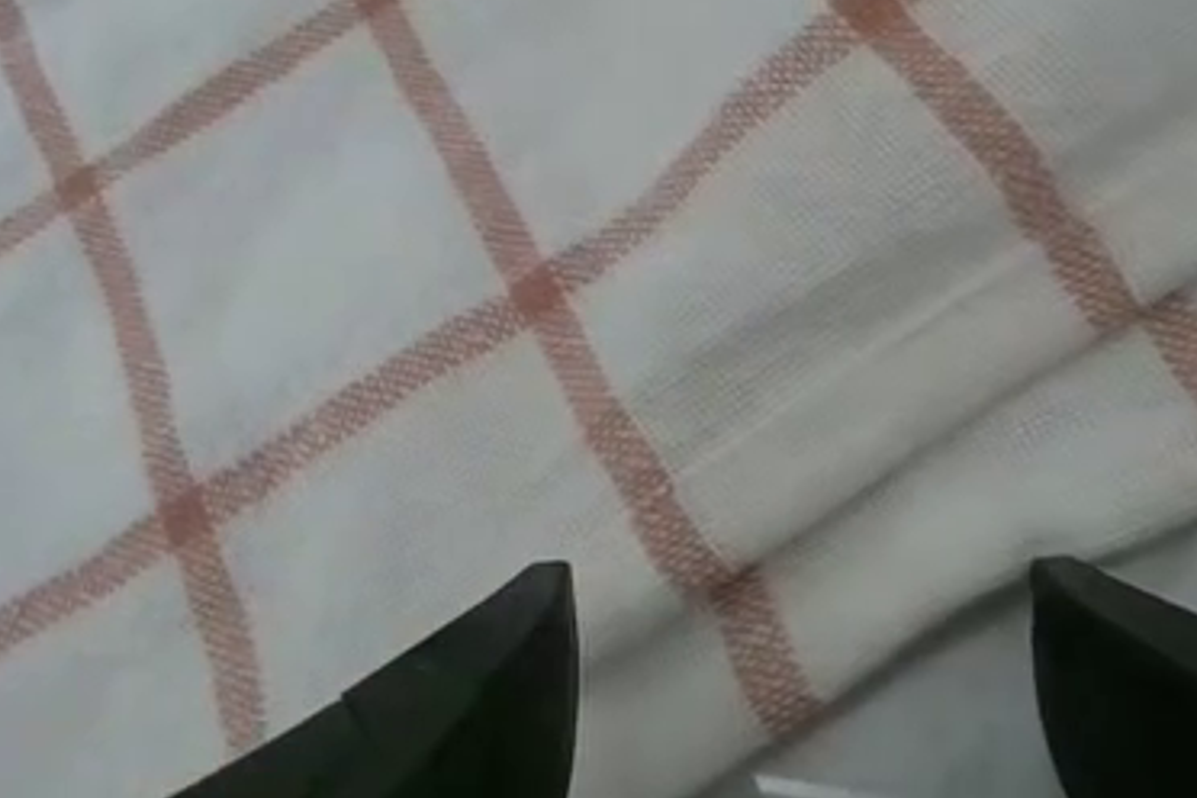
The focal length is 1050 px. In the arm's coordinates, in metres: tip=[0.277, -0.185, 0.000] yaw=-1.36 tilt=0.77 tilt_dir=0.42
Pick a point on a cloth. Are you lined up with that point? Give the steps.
Cloth: at (336, 230)
Going straight down, the gripper lands at: (803, 636)
Gap right in the image: about -0.070 m
Gap up in the image: about 0.065 m
Image right, in the arm's axes = (cos(yaw), sin(yaw)) = (cos(-1.36), sin(-1.36)) = (0.209, -0.978)
Image up, in the arm's axes = (-sin(yaw), cos(yaw)) = (0.978, 0.209)
Move = gap right * image right + gap up * image up = -0.070 * (0.209, -0.978) + 0.065 * (0.978, 0.209) = (0.049, 0.082) m
New position = tip + move = (0.277, -0.185) + (0.049, 0.082) = (0.326, -0.103) m
Distance to move = sqrt(0.049^2 + 0.082^2) = 0.096 m
Lined up (within 0.02 m)? 0.096 >= 0.02, so no
